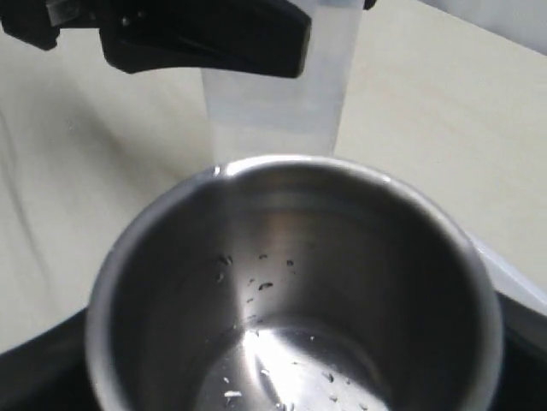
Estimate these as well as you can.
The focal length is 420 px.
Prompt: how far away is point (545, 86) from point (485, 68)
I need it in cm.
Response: 5.4 cm

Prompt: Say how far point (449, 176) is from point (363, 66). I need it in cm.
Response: 15.3 cm

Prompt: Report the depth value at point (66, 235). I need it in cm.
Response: 24.6 cm

